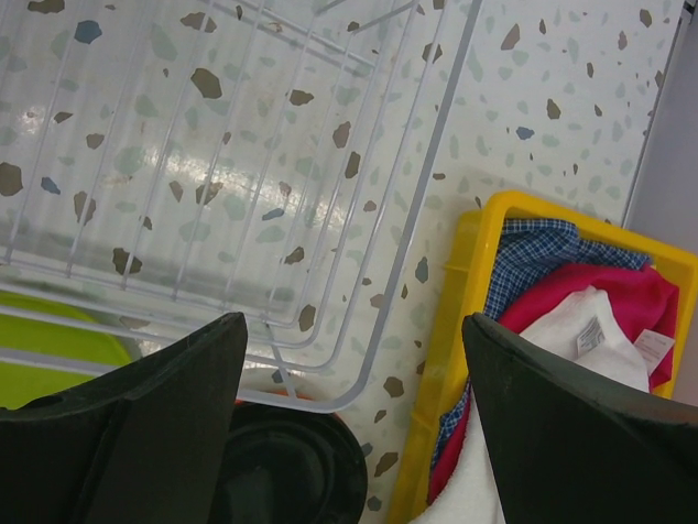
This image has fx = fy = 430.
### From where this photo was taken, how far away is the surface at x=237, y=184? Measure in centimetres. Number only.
30.0

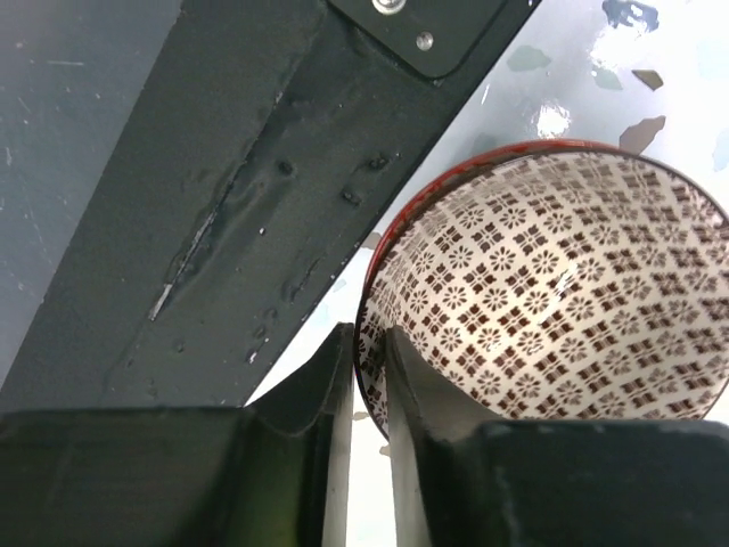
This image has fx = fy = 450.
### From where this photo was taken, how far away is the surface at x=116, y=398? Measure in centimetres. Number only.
23.6

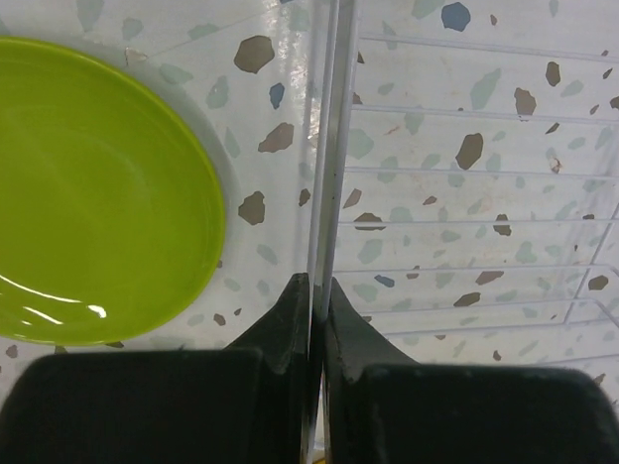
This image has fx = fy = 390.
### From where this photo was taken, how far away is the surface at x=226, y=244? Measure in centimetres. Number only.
22.2

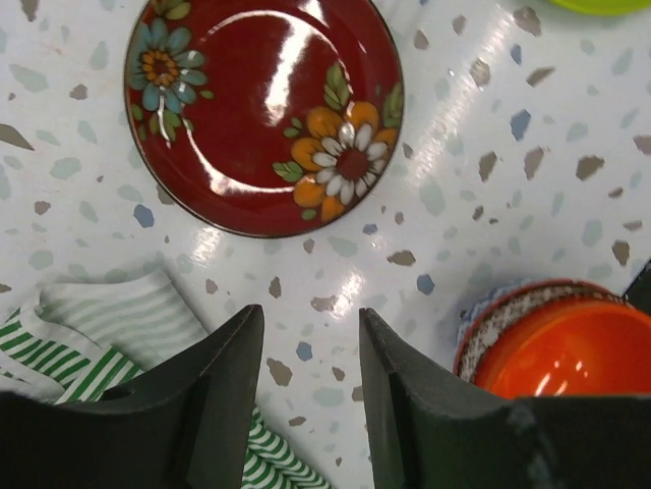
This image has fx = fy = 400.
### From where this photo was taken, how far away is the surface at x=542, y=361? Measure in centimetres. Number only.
23.9

